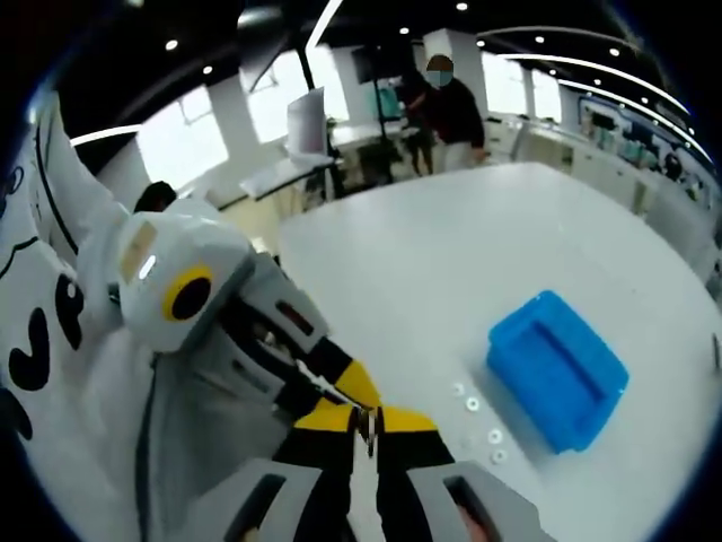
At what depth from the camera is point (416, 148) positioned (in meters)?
2.091

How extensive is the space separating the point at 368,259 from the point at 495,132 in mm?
3102

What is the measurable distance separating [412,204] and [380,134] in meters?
1.594

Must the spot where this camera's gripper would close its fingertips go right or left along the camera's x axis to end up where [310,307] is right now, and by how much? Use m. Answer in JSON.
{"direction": "left", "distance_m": 0.036}

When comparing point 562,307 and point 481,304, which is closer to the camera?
point 562,307

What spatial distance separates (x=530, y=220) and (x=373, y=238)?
1.237 feet

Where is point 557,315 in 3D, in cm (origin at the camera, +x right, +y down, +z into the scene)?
(24.6, 3.6, 23.1)

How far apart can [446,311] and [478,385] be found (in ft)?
0.389

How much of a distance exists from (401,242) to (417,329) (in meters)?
0.211

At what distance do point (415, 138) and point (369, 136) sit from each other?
1.789 ft

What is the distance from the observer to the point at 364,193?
27.22 inches

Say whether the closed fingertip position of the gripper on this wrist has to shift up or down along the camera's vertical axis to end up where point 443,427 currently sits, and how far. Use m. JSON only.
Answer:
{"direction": "down", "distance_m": 0.085}

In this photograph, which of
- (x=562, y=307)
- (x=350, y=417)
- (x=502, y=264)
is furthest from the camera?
(x=502, y=264)

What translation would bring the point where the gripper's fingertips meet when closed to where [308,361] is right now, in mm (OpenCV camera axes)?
(-38, -17, 11)

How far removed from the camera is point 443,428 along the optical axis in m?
0.209

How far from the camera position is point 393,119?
4.721 ft

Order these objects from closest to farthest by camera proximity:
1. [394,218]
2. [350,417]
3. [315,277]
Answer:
[350,417] → [315,277] → [394,218]

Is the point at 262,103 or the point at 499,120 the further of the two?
the point at 262,103

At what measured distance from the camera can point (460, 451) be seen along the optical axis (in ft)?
0.611

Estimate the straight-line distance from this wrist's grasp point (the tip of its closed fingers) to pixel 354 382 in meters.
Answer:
0.016

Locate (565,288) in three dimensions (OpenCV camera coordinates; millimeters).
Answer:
(337, 2, 297)

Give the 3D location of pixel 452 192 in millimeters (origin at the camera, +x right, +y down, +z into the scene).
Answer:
(248, -266, 604)

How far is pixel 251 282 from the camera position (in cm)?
13.1

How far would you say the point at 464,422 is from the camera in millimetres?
208

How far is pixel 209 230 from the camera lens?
3.39 inches

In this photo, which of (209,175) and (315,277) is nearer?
(315,277)

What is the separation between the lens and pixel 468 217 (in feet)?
1.620
